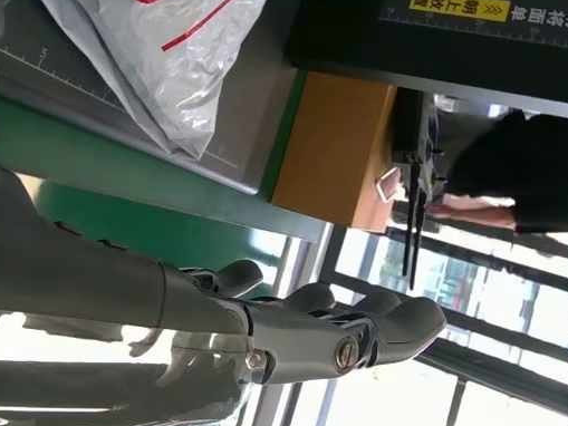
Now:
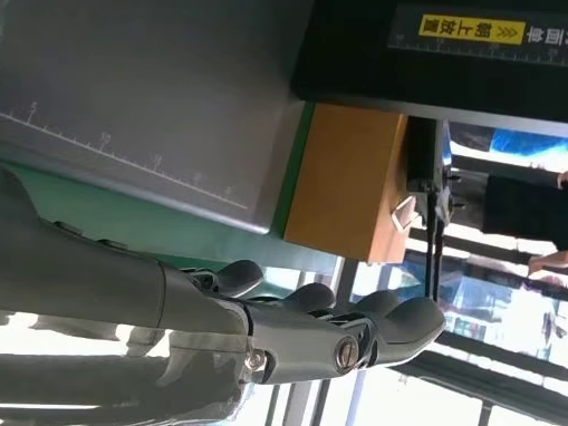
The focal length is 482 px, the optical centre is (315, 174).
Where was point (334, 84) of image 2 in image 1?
[326, 52]
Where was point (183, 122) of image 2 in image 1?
hidden
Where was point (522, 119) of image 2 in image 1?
[502, 94]
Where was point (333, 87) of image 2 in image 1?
[325, 56]
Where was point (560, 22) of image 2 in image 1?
[543, 3]
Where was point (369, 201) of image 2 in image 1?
[355, 169]
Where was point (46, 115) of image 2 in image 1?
[53, 61]
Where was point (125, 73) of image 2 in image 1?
hidden
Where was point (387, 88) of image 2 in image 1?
[377, 59]
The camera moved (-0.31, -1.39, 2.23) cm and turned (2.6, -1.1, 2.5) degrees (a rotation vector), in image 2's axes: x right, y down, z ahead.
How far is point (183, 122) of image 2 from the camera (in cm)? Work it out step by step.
Same point in image 1: hidden, so can't triangulate
Estimated depth ≈ 34.4 cm
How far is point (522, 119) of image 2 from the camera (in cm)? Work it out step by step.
Same point in image 1: (502, 94)
Lens distortion: small
Without the rotation = (502, 94) rotated by (-2.6, 1.1, -2.5) degrees = (508, 108)
Shift in x = 508 − 522 = -14 px
Pixels from centre = 508 − 315 = 193 px
Depth = (focal length × move right − pixels from centre × move ahead) ÷ shift = (482 × (-0.31) − 193 × 2.23) ÷ (-14) = (-149.42 − 430.39) ÷ (-14) = -579.81 ÷ (-14) = 41.4 cm
